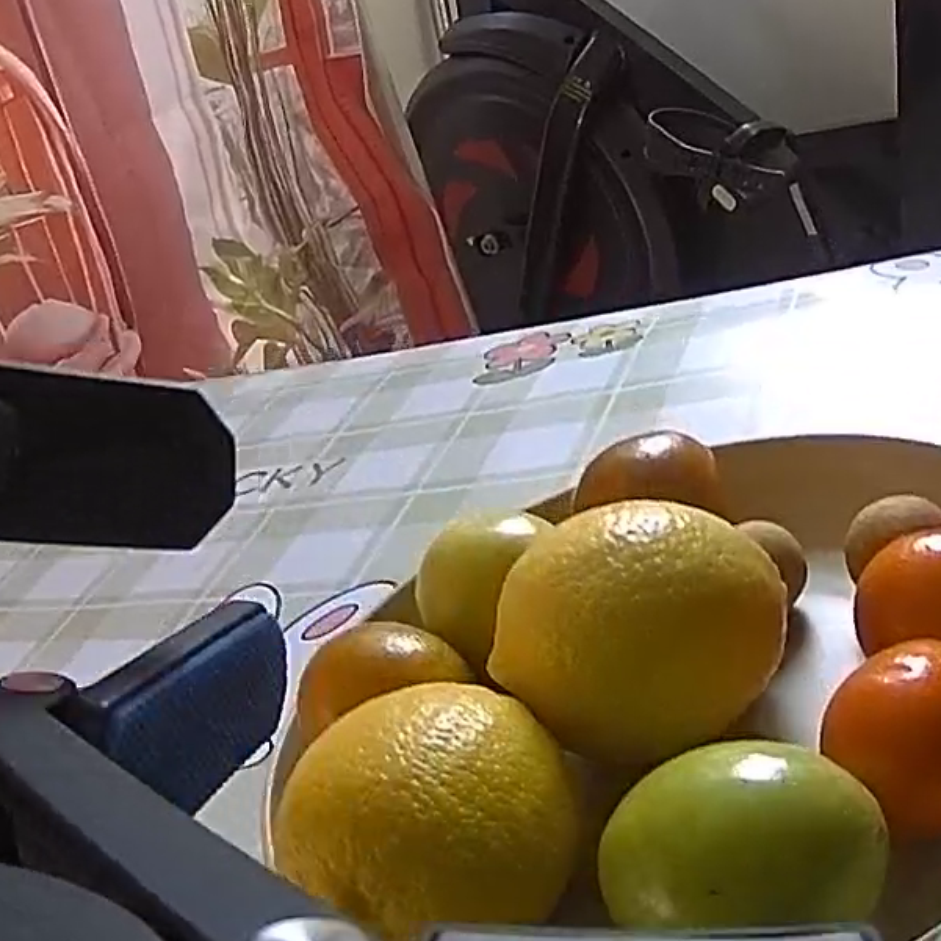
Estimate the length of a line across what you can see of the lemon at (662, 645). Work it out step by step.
Physical span ≈ 5.5 cm
Edge pixels: (539, 539), (741, 713)
Span in pixels = √((741 − 539)² + (713 − 539)²) = 267 px
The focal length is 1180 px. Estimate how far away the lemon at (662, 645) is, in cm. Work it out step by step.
Depth = focal length × physical span ÷ span in pixels = 1180 × 5.5 ÷ 267 = 24.3 cm
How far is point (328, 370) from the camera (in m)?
0.566
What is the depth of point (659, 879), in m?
0.173
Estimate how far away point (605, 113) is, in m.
1.225
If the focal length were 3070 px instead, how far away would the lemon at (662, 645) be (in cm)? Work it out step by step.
Depth = focal length × physical span ÷ span in pixels = 3070 × 5.5 ÷ 267 = 63.2 cm
